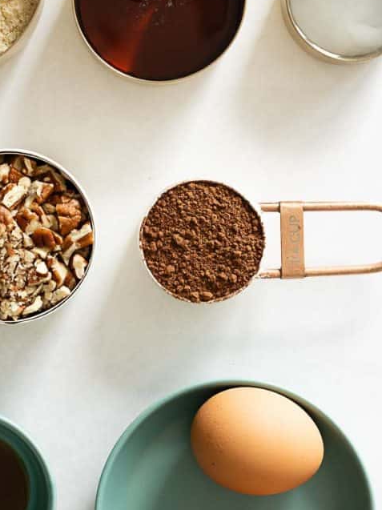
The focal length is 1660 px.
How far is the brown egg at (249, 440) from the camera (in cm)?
69.6
